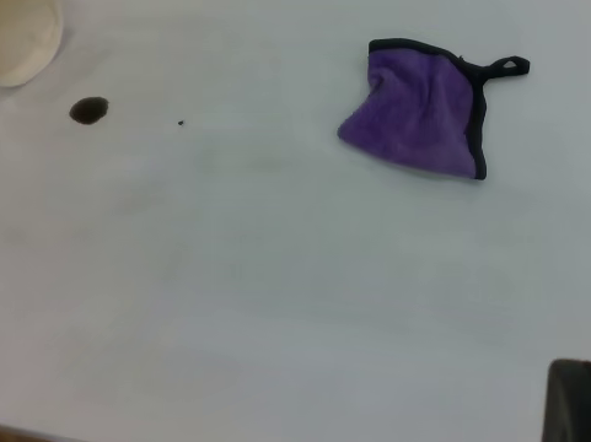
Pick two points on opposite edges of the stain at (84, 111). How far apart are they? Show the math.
Actual size ≈ 2.8 cm
Opposite edges: (70, 111), (107, 111)
Apparent size = 107 - 70 = 37 px
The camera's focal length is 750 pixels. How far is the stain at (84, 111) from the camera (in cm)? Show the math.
Distance = focal length · actual size / apparent size = 750 · 2.8 / 37 = 56.8 cm
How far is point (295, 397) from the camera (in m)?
0.466
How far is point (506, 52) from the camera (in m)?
0.614
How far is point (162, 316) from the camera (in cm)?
49.2
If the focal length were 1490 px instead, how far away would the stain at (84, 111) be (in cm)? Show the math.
Distance = focal length · actual size / apparent size = 1490 · 2.8 / 37 = 112.8 cm
